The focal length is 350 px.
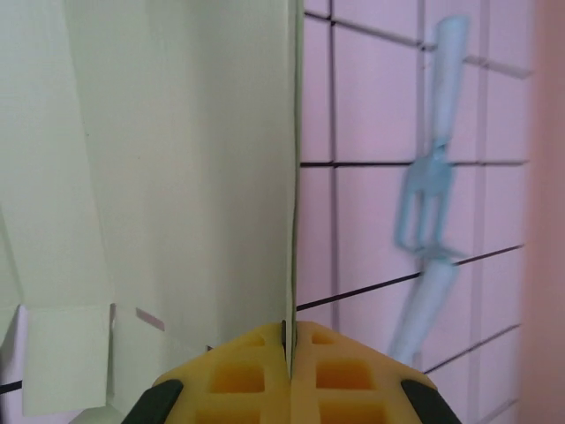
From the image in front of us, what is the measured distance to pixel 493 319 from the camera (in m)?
0.396

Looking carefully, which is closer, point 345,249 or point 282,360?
point 282,360

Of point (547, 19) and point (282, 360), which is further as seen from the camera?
point (547, 19)

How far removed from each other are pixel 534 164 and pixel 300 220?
0.348 m

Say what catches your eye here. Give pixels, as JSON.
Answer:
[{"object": "thin green sheet", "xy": [176, 176]}]

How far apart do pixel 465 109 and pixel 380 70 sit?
0.122 metres

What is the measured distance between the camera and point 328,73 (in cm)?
24.4

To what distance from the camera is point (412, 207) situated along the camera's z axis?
299mm

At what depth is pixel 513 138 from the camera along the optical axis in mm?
390

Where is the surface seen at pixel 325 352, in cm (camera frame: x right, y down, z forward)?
(0.9, 2.9, 7.3)

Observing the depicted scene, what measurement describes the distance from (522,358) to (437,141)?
33.5cm

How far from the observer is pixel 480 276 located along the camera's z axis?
1.229 ft

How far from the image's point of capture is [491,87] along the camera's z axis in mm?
358

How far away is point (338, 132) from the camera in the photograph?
253 mm

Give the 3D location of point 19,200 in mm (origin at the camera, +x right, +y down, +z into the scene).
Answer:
(-126, -8, 166)

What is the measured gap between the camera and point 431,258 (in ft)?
0.975

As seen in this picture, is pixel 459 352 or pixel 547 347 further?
pixel 547 347

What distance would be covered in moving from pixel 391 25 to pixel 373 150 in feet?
0.331
